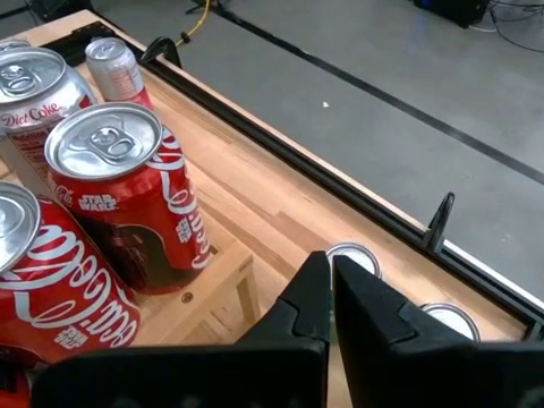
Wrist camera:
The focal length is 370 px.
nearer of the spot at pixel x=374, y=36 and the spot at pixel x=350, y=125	The spot at pixel x=350, y=125
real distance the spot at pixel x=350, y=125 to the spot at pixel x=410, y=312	1.88 m
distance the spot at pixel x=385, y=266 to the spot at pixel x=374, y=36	2.32 m
